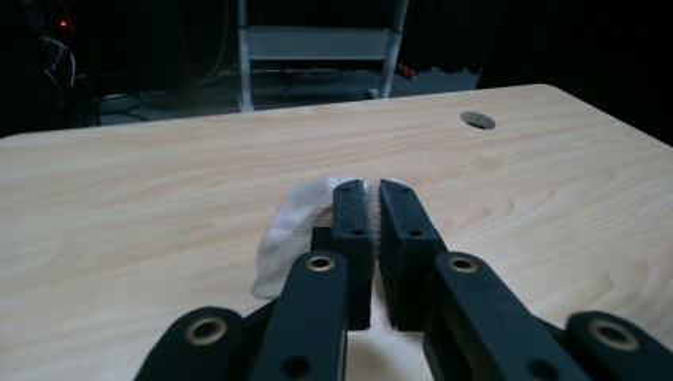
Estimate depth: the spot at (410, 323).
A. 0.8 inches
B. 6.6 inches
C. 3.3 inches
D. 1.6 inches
C. 3.3 inches
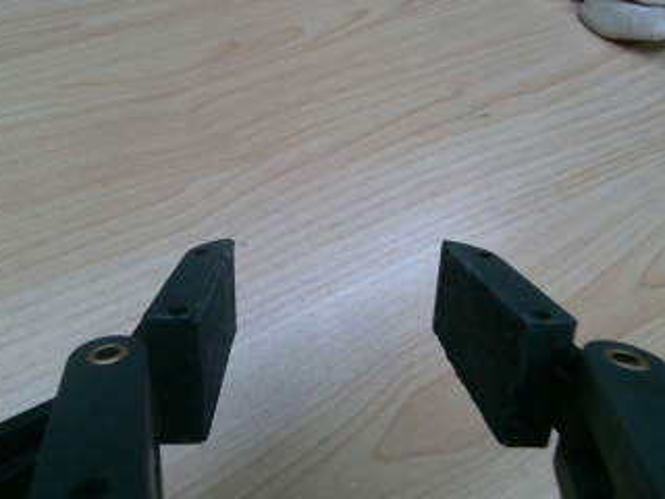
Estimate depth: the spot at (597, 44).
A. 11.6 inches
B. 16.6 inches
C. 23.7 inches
A. 11.6 inches
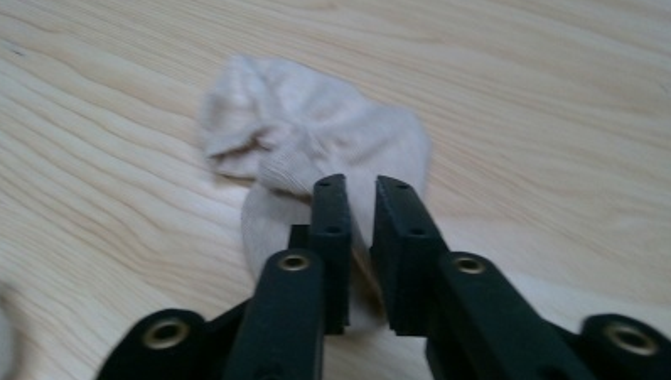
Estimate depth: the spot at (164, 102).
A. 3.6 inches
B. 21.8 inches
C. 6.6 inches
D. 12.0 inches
C. 6.6 inches
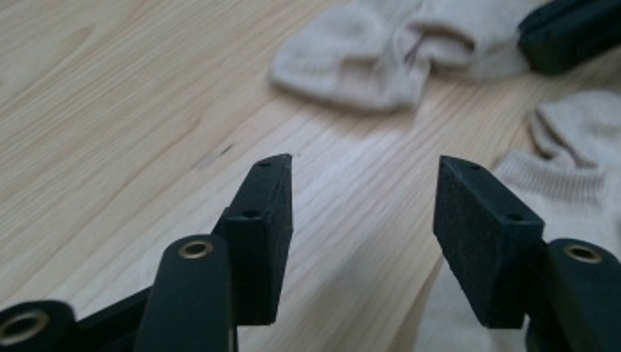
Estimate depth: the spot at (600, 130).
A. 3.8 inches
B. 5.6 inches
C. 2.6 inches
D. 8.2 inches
B. 5.6 inches
